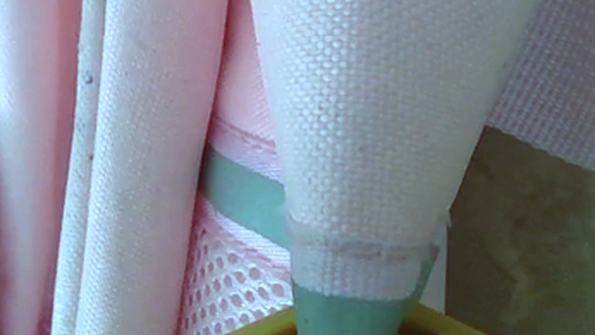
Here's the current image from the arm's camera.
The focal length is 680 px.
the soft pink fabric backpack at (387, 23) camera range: 6.4 centimetres
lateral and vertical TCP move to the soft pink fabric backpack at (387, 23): Right 0.3 centimetres / up 4.9 centimetres
